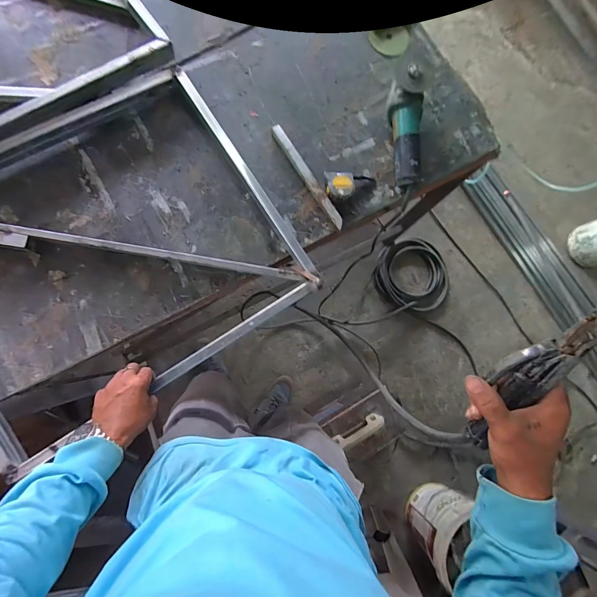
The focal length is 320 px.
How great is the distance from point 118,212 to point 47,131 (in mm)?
200

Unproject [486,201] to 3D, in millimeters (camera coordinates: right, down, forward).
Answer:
(904, -467, 1536)

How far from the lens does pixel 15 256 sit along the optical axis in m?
0.61

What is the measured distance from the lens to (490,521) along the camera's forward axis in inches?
13.48

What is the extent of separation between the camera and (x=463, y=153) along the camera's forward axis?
2.483 ft

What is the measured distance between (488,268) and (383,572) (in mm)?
1310

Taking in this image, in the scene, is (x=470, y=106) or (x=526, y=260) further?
(x=526, y=260)

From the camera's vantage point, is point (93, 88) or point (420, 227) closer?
point (93, 88)

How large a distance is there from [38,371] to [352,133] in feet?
2.70

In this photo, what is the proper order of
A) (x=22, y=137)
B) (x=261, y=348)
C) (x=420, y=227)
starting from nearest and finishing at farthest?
(x=22, y=137), (x=261, y=348), (x=420, y=227)

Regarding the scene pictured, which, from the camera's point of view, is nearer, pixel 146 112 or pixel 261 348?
pixel 146 112

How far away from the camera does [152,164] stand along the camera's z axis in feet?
2.24

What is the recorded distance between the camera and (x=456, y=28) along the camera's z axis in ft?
5.64

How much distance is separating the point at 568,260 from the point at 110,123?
196.1 cm

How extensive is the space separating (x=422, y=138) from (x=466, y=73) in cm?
134.9

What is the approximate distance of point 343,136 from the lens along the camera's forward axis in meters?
0.75

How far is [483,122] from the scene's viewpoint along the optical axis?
0.78 meters

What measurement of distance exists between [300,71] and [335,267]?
765 millimetres

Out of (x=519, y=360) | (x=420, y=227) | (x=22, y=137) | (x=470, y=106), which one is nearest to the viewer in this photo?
(x=519, y=360)

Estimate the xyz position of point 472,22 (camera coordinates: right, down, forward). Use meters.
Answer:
(0.943, -1.493, 1.728)

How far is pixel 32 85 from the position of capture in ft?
2.19

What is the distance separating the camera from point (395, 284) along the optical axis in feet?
4.78

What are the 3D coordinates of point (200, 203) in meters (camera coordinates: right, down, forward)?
(-0.211, -0.204, 0.683)
